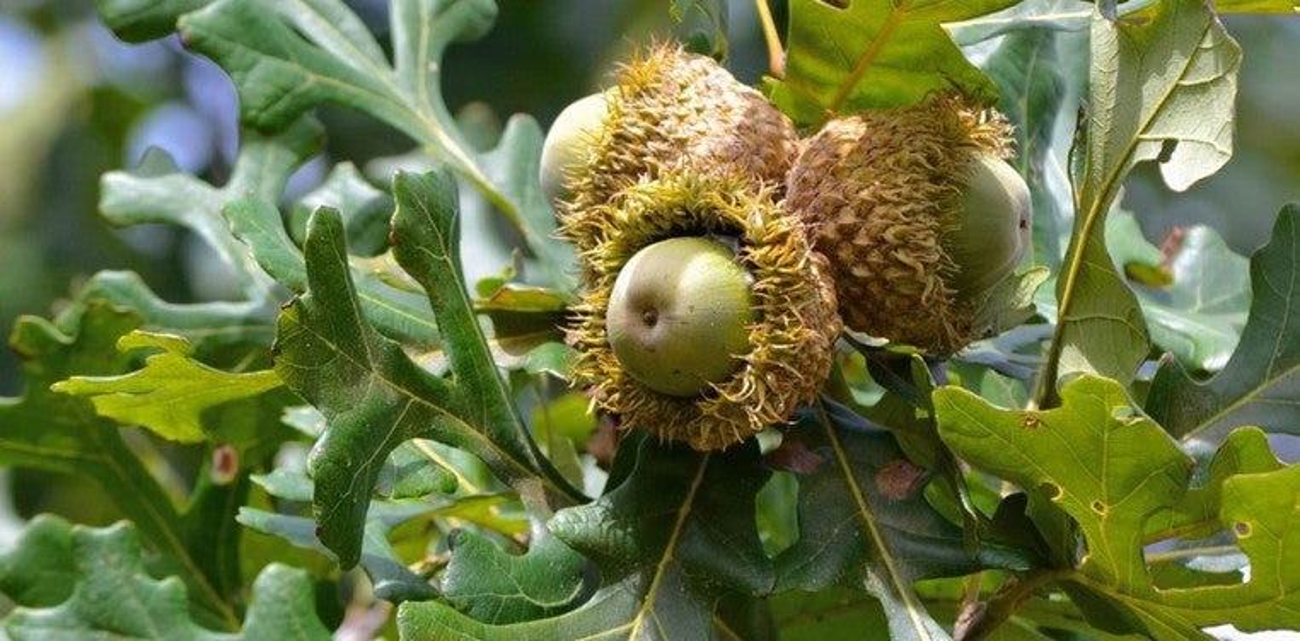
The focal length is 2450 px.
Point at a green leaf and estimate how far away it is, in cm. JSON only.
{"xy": [389, 375], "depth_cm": 38.9}
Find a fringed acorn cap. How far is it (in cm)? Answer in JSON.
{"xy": [771, 290], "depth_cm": 38.3}
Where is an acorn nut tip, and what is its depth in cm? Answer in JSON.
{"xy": [681, 316], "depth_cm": 37.7}
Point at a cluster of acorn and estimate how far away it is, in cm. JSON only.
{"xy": [766, 241], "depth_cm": 38.6}
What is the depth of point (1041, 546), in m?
0.40
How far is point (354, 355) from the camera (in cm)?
38.3
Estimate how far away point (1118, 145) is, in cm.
38.9
